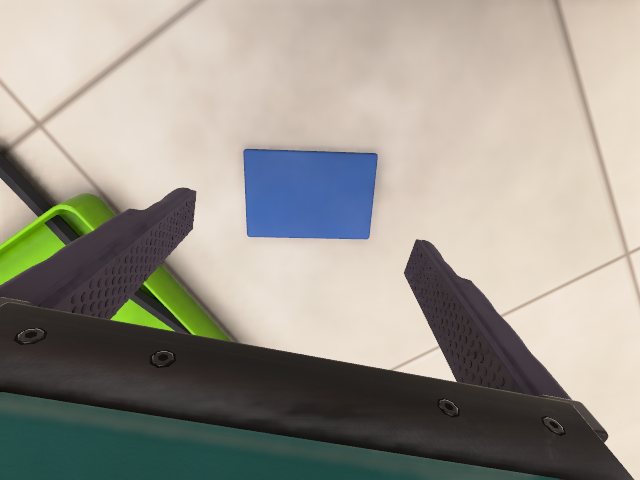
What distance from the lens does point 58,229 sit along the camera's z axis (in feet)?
0.863

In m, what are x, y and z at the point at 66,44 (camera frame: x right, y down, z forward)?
(-0.165, -0.127, 0.230)

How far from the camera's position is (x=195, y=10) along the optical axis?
8.88 inches

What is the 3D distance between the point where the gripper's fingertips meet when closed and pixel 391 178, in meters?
0.103

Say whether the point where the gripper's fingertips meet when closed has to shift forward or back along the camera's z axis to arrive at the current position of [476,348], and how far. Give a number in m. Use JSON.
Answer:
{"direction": "back", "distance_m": 0.081}

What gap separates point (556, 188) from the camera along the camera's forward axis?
284mm

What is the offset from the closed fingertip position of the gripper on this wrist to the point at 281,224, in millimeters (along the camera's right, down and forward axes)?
(-22, -9, 72)

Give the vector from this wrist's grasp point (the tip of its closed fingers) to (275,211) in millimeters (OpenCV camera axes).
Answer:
(-26, -19, 68)

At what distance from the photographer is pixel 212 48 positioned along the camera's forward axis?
0.234m

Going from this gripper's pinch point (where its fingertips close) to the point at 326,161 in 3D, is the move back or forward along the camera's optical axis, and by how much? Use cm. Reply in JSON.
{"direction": "forward", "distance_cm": 5.4}

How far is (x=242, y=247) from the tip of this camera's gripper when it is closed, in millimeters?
101

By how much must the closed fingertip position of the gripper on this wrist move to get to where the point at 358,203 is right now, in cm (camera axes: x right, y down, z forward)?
(3.9, -2.5, 6.8)

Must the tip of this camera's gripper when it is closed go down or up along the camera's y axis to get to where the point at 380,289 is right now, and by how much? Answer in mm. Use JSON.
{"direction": "down", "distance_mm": 48}

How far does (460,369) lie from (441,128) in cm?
18.7

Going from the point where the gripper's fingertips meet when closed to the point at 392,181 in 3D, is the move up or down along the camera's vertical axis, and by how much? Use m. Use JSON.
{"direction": "up", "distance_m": 0.042}

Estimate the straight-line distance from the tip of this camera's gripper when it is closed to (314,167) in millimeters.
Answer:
75

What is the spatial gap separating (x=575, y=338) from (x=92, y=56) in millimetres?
471

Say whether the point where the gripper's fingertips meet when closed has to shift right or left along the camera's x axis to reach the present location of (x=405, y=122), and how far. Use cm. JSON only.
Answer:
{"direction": "right", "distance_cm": 7.1}

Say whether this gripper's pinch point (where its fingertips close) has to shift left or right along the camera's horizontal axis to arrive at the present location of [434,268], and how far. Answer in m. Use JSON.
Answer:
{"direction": "right", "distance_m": 0.066}

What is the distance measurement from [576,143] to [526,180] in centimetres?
4.3
